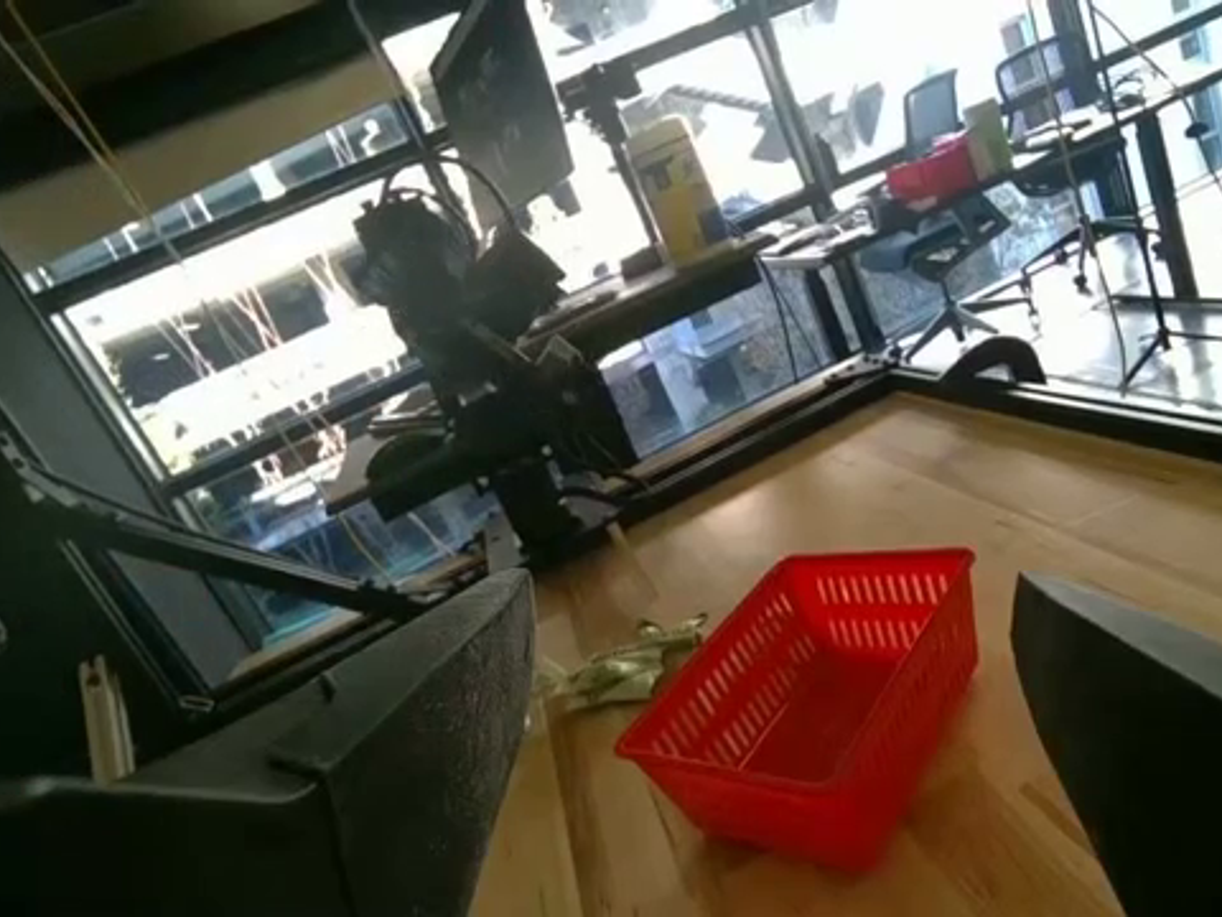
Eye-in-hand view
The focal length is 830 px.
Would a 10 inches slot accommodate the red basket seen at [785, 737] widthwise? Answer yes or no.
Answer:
Yes.
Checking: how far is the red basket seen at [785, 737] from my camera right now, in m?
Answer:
0.394
